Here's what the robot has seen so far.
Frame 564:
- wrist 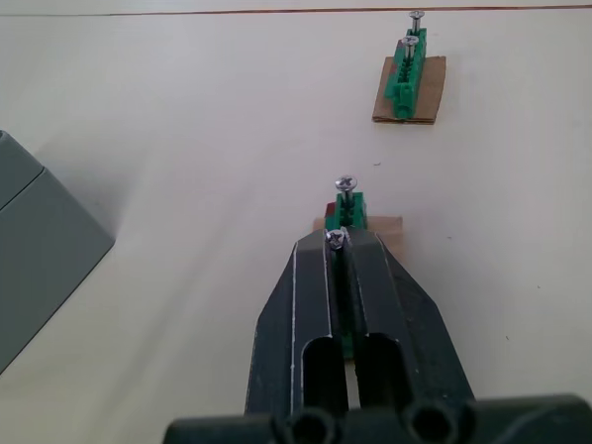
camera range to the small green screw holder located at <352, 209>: 10.2 cm
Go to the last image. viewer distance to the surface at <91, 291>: 13.3 cm
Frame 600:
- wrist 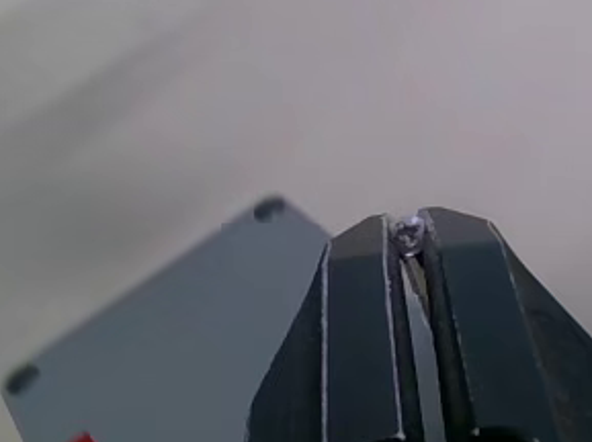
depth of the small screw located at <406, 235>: 8.7 cm
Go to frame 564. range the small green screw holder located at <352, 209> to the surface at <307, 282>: 3.3 cm
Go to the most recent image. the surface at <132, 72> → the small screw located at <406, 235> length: 26.6 cm
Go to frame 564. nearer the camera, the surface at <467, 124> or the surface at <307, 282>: The surface at <307, 282>
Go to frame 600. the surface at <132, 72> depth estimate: 33.3 cm
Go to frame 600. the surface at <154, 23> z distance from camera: 36.1 cm
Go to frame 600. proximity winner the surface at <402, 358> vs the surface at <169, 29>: The surface at <402, 358>
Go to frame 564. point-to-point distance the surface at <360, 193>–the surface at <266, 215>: 4.1 cm
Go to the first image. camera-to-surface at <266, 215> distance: 13.6 cm
